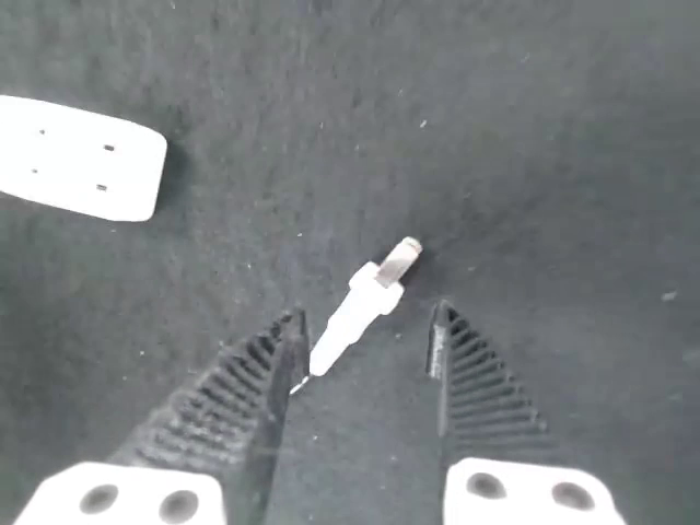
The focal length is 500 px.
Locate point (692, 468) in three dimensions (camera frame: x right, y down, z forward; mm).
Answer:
(111, 68, 157)

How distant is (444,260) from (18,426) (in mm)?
160

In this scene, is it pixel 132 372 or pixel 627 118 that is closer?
pixel 627 118

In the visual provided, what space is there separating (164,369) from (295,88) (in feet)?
0.337

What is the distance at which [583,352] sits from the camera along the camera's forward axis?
6.14 inches

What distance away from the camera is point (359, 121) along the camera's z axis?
0.154 m

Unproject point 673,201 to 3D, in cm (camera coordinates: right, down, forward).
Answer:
(9.9, -1.6, 15.0)

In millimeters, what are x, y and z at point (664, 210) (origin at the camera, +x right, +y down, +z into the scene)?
(97, -13, 151)

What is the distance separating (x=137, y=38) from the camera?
0.517 feet

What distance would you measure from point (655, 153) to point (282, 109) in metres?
0.114

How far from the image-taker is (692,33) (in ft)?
0.478

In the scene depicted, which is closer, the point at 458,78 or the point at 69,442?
the point at 458,78

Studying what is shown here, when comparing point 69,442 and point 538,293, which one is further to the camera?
point 69,442

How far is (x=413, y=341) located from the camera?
0.525 ft

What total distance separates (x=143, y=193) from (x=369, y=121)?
72 millimetres

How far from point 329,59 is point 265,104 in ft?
0.080

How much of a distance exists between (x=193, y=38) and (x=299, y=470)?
0.475 feet

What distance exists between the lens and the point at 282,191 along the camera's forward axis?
158mm

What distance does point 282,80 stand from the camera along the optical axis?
15.5 cm

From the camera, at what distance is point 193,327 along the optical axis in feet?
0.546

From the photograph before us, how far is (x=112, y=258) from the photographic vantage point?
16.6 centimetres
